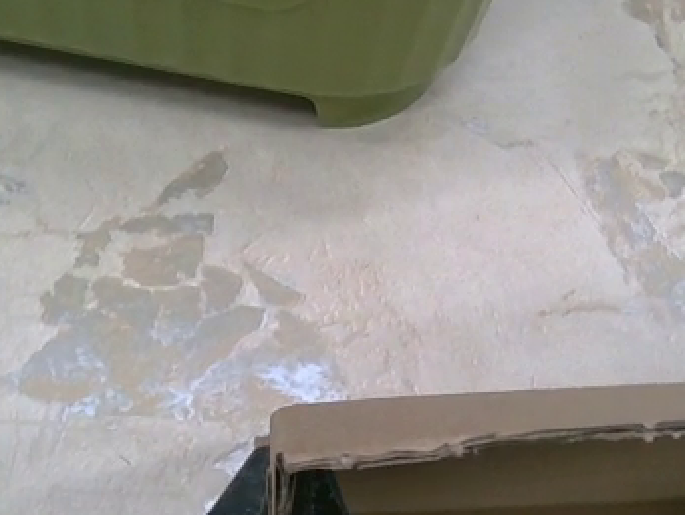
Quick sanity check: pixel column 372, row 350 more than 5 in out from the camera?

yes

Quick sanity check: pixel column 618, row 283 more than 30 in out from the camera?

no

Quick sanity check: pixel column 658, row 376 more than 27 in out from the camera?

no

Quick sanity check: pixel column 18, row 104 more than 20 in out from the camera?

no

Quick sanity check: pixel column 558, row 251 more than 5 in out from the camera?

yes

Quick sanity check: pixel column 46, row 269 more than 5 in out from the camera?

yes

